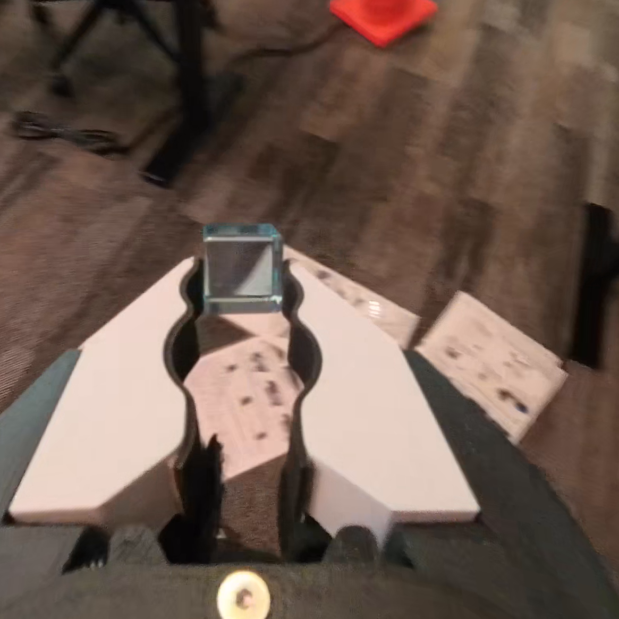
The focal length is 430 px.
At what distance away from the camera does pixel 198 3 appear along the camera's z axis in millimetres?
1031

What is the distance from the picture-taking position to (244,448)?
37.12 inches

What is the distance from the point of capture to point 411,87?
1644mm

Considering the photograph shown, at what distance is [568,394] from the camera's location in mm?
1176

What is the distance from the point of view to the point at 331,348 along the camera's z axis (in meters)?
0.10

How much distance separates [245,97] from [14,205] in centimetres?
83.3

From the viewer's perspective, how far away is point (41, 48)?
4.599 ft

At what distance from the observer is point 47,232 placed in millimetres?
1080

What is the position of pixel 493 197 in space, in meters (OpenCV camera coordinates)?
(0.557, -0.352, 1.453)

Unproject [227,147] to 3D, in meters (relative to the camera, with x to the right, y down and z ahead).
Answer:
(-0.277, -0.516, 1.344)

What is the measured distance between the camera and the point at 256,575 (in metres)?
0.05

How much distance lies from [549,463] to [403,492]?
46.57 inches

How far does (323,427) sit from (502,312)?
4.191 feet

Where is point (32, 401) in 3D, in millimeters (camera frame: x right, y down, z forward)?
(-53, 18, 74)

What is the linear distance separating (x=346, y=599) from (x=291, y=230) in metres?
1.22

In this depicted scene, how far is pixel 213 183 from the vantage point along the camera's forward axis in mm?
1266

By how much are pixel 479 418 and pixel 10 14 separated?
211.8 cm
